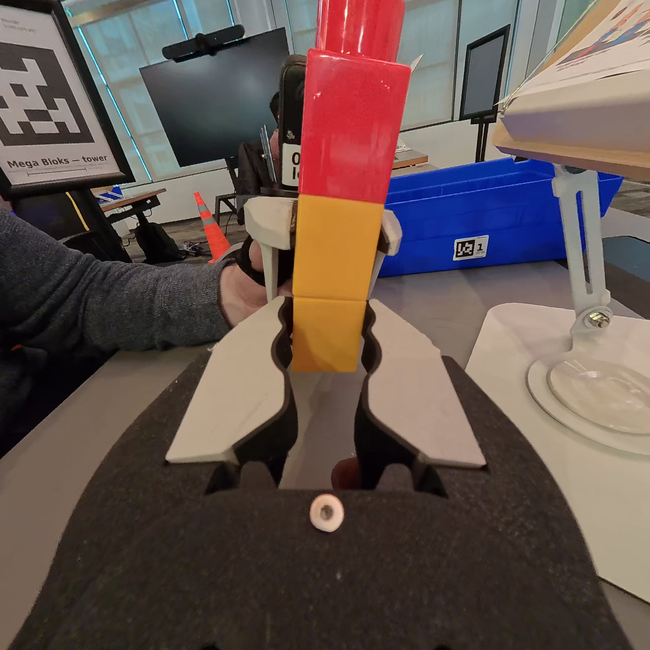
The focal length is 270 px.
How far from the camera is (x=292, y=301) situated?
12.3 centimetres

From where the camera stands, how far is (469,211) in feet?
1.077

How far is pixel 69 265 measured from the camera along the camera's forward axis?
321mm

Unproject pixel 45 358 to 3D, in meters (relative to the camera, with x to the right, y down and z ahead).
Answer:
(-0.366, 0.044, 0.357)

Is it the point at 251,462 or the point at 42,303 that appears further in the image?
the point at 42,303

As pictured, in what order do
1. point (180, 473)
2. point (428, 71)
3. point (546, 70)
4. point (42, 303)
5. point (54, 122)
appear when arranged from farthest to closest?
1. point (428, 71)
2. point (54, 122)
3. point (42, 303)
4. point (546, 70)
5. point (180, 473)

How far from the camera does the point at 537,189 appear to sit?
305 mm

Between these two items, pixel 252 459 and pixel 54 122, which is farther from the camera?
pixel 54 122

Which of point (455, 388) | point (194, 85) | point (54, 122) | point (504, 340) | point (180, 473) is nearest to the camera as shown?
point (180, 473)

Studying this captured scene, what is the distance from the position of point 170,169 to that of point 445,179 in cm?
582.0

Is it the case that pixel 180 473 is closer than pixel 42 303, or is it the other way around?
pixel 180 473

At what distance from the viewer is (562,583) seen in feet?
0.147

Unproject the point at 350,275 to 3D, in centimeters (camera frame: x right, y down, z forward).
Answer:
(1.0, -2.0, 10.9)

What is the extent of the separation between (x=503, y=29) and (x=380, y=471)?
1.880 m

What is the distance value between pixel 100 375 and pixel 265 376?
346mm

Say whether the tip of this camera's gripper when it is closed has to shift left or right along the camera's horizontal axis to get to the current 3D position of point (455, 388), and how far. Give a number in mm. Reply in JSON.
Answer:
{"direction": "right", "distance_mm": 37}

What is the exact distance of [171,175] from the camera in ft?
16.036

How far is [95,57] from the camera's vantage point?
13.233 ft

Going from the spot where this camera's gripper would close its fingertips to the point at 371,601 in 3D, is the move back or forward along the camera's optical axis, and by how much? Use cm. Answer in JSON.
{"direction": "back", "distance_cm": 10.3}

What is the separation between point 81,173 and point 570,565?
89.7 cm

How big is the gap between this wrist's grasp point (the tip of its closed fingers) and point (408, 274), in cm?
29.0

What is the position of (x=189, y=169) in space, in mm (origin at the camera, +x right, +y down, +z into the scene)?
(-2393, -2732, 4800)

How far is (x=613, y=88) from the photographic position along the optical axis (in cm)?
9.9

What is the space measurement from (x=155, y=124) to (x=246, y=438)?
6.143 m

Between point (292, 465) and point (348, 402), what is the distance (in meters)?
0.065

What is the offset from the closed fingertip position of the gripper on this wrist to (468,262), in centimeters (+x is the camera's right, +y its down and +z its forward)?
(19.5, -7.4, 23.0)

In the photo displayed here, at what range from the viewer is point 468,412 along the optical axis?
73 millimetres
